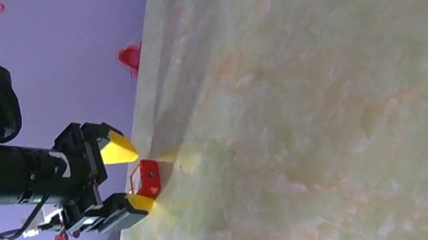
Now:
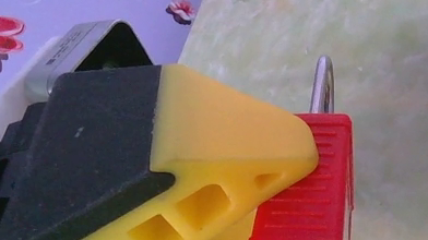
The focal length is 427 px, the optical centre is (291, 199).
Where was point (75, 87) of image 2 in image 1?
moved
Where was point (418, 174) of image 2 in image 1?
out of view
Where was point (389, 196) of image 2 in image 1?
[334, 21]
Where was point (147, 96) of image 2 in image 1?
moved
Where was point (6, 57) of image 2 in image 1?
out of view
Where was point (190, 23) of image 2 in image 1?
out of view
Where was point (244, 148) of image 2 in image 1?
out of view
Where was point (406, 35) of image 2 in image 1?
out of view
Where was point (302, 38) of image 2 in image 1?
out of view
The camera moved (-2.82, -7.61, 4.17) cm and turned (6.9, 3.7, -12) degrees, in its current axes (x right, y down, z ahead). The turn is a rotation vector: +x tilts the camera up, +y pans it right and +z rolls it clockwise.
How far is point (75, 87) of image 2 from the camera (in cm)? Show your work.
Match in image 1: it moved, so can't triangulate
Depth by eye ≈ 10.2 cm
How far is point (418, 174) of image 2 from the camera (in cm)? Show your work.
Match in image 1: out of view, so can't triangulate
Depth by eye ≈ 24.5 cm
